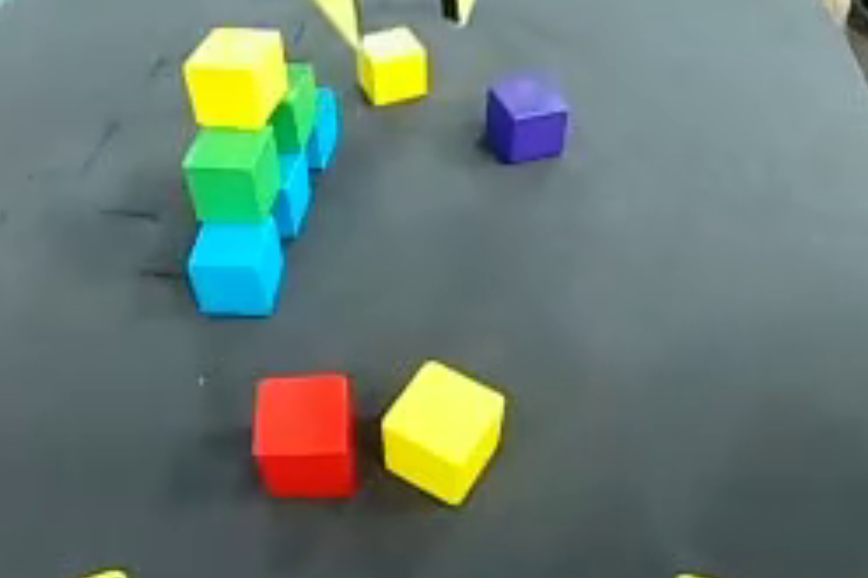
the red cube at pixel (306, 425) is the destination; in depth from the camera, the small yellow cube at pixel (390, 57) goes closer
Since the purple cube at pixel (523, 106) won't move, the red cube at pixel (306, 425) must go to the right in the image to meet it.
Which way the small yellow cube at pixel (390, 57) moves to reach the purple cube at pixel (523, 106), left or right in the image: right.
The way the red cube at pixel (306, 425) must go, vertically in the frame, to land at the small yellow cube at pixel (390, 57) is up.
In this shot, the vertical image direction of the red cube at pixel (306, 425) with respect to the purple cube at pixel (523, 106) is down.
